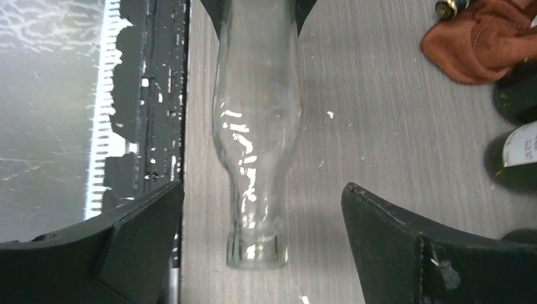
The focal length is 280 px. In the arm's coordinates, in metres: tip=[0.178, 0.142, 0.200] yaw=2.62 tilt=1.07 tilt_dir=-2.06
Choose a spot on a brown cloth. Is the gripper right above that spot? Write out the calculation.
Brown cloth: at (476, 44)
Spot straight below the gripper: (270, 200)
Offset right in the picture ≈ 0.243 m
Offset up in the picture ≈ 0.177 m
Picture right, in the arm's axes = (cos(yaw), sin(yaw)) = (cos(2.62), sin(2.62)) = (-0.867, 0.498)
Picture up, in the arm's axes = (-sin(yaw), cos(yaw)) = (-0.498, -0.867)
Move = offset right × picture right + offset up × picture up = 0.243 × (-0.867, 0.498) + 0.177 × (-0.498, -0.867) = (-0.299, -0.032) m
New position = tip + move = (0.178, 0.142) + (-0.299, -0.032) = (-0.121, 0.110) m
Length of the move = √((-0.299)² + (-0.032)²) = 0.301 m
Lined up (within 0.02 m)? 0.301 ≥ 0.02, so no
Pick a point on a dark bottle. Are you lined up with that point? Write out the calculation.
Dark bottle: at (515, 88)
Spot straight below the gripper: (270, 200)
Offset right in the picture ≈ 0.273 m
Offset up in the picture ≈ 0.119 m
Picture right, in the arm's axes = (cos(yaw), sin(yaw)) = (cos(2.62), sin(2.62)) = (-0.867, 0.498)
Picture up, in the arm's axes = (-sin(yaw), cos(yaw)) = (-0.498, -0.867)
Move = offset right × picture right + offset up × picture up = 0.273 × (-0.867, 0.498) + 0.119 × (-0.498, -0.867) = (-0.296, 0.033) m
New position = tip + move = (0.178, 0.142) + (-0.296, 0.033) = (-0.118, 0.175) m
Length of the move = √((-0.296)² + 0.033²) = 0.298 m
Lined up (within 0.02 m)? 0.298 ≥ 0.02, so no
